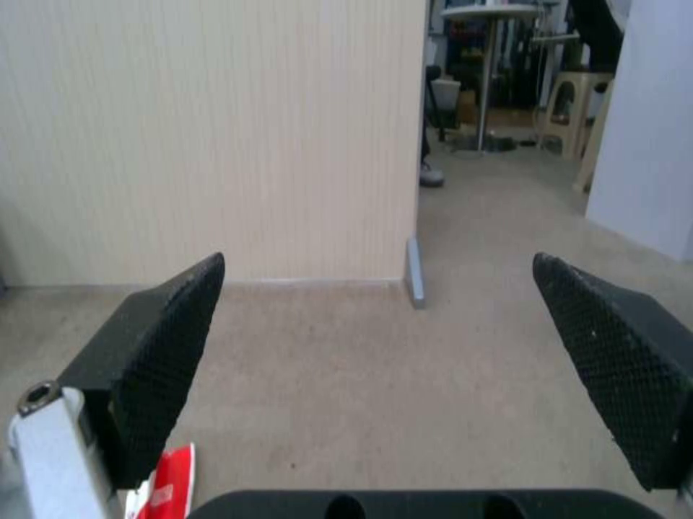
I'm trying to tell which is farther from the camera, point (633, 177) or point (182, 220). point (633, 177)
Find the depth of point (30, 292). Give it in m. 1.031
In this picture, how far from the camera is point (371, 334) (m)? 0.872
